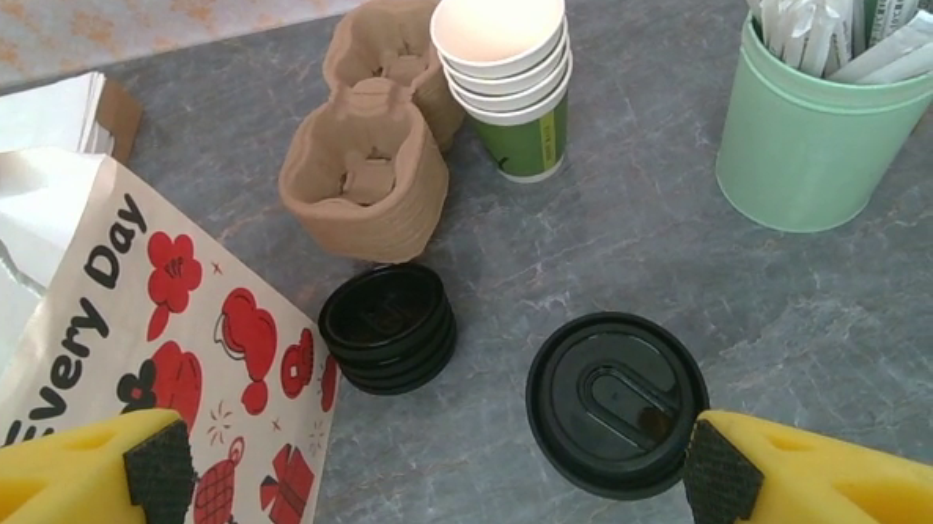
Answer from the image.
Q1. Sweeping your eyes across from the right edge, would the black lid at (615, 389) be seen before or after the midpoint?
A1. Before.

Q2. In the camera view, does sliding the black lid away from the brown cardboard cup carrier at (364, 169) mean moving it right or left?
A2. Right.

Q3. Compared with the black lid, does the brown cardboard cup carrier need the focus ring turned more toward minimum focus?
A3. No.

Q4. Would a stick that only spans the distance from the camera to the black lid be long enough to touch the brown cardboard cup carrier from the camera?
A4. No.

